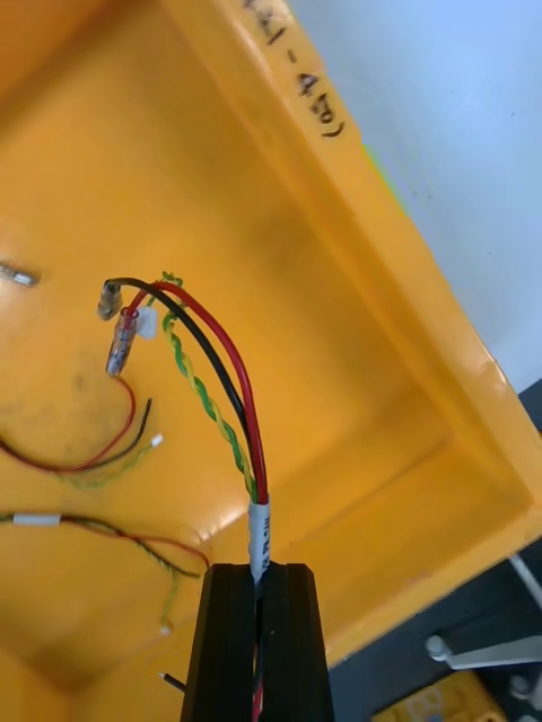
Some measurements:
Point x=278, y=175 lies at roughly 8.0 in from the camera.
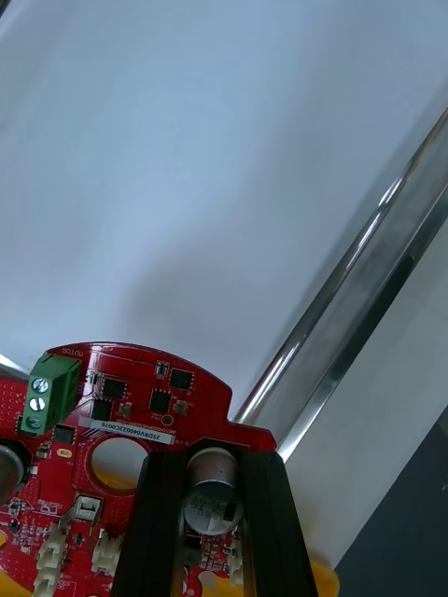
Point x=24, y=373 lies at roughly 7.8 in from the camera.
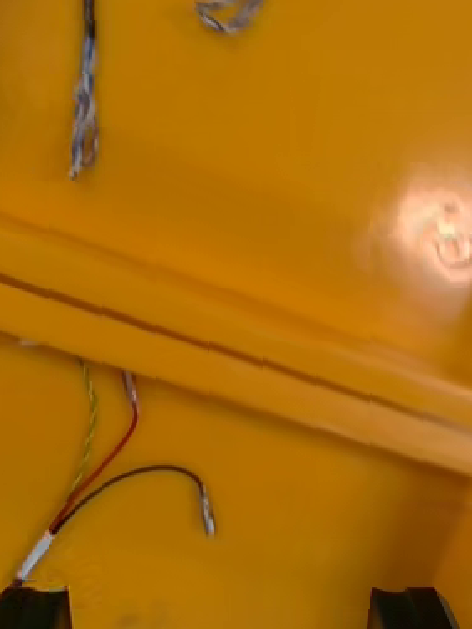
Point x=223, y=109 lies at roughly 11.3 in from the camera.
